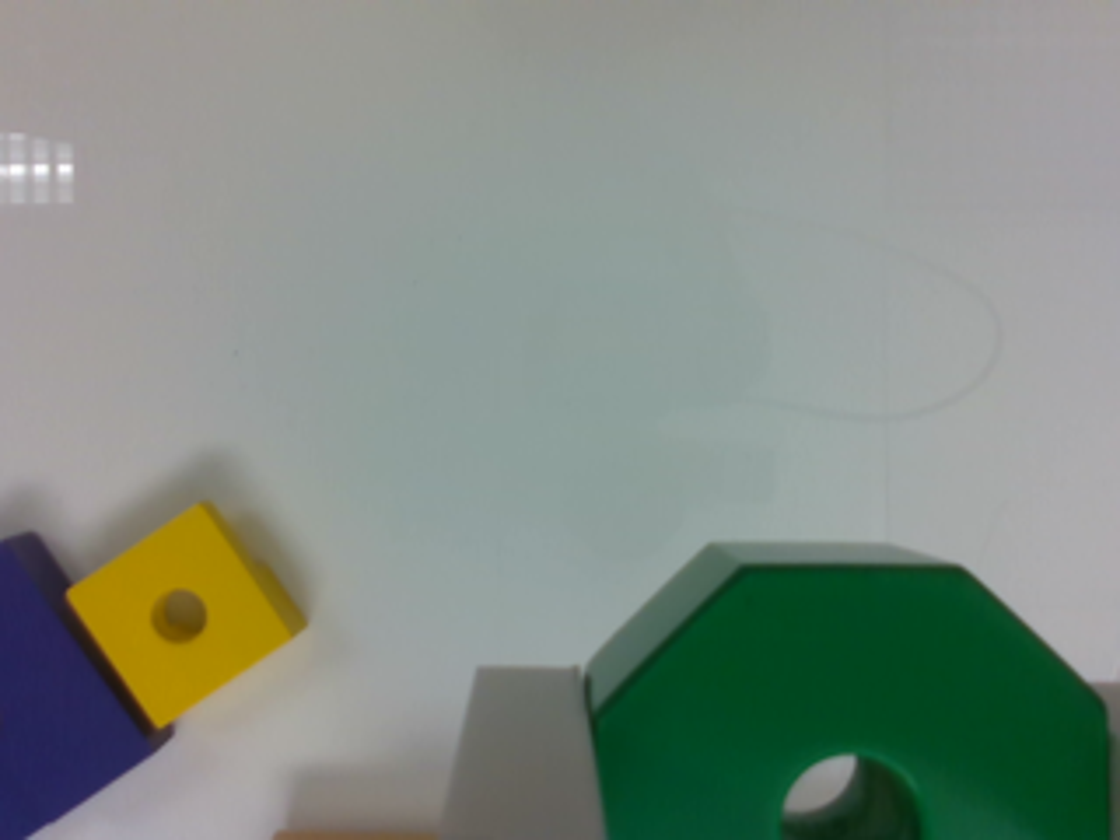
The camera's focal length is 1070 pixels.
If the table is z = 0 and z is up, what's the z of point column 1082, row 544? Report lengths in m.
0.000 m
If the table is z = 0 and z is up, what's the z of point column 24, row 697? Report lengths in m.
0.020 m
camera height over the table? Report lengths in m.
0.340 m
